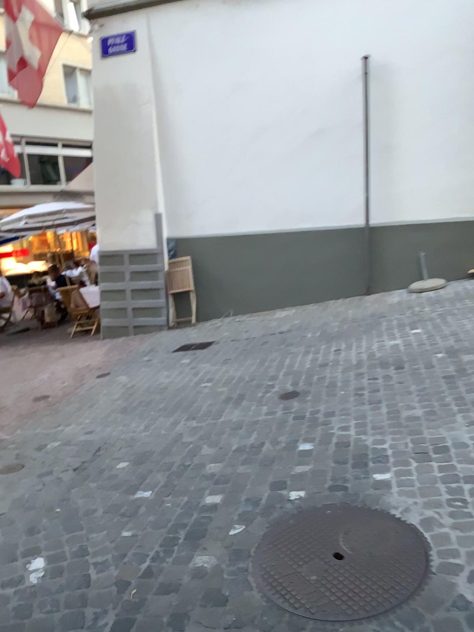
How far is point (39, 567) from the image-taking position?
90.3 inches

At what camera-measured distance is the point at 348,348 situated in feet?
15.8

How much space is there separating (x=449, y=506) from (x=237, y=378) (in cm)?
256

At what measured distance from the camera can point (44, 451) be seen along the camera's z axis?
3.75 m

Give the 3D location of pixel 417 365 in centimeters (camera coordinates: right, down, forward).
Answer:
(138, 43, 402)

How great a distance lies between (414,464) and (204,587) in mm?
1241

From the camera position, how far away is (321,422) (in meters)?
3.41

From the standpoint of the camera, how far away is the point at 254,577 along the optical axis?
81.1 inches

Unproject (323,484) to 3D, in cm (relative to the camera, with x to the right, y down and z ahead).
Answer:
(44, 88, 265)

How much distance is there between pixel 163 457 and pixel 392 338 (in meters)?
2.49

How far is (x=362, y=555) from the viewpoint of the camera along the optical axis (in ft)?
6.87

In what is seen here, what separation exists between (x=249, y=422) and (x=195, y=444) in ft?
1.41

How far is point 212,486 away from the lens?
9.30 ft

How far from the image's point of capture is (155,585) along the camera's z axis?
2.12 meters

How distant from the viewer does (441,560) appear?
2.00 m

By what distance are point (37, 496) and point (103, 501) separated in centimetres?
45

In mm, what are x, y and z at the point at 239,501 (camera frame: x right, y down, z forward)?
(18, 963, 2643)
